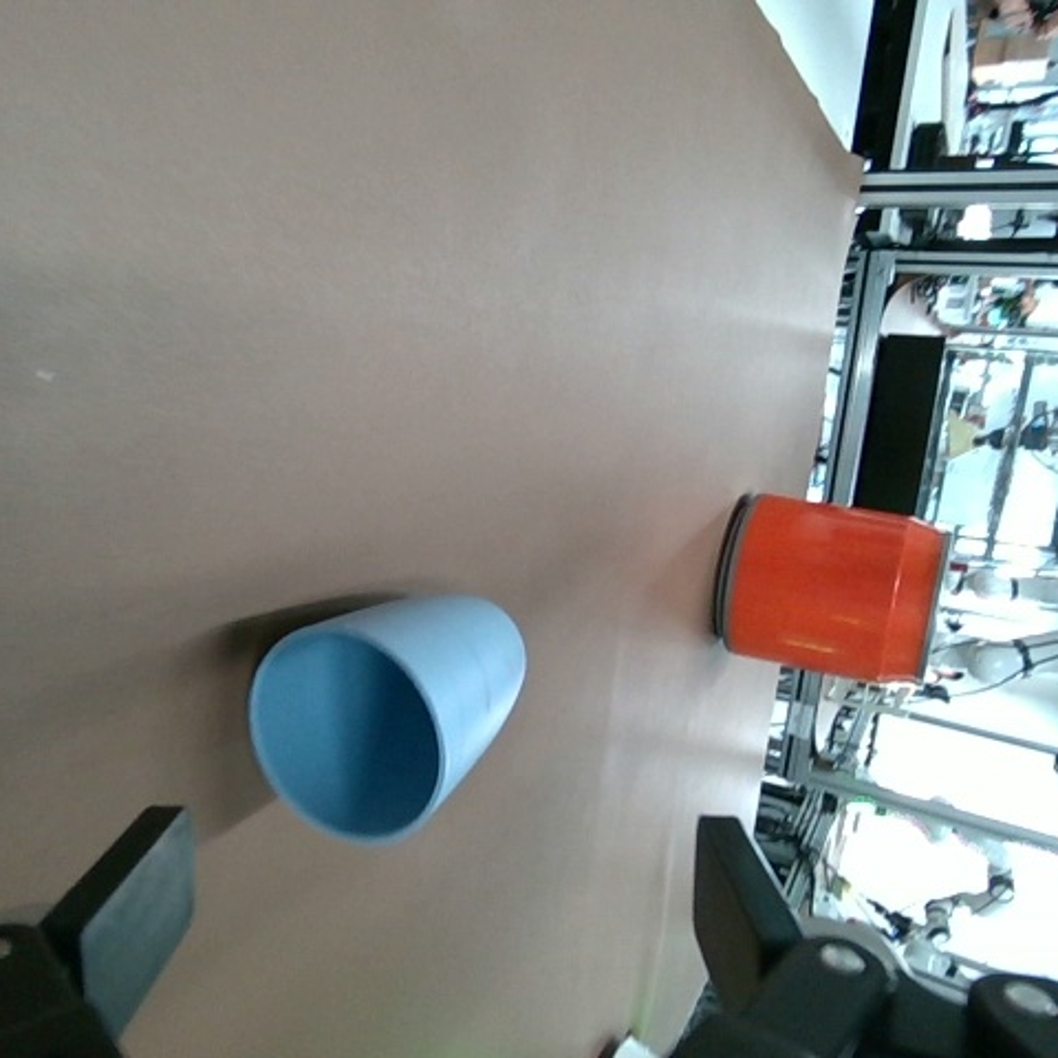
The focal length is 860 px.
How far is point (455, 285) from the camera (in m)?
0.37
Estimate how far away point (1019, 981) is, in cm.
9.9
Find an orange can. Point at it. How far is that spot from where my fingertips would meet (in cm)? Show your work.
Where the fingertips would meet: at (444, 861), depth ≈ 16.4 cm
Orange can: at (827, 589), depth ≈ 81.2 cm
Ahead = object depth - fingertip depth = 81.2 - 16.4 = 64.8 cm
Right of the fingertips ≈ 32.4 cm
Down from the fingertips ≈ -1.4 cm
Distance = √(ahead² + right² + down²) = √(64.8² + 32.4² + (-1.4)²) = 72.5 cm
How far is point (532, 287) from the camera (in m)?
0.43
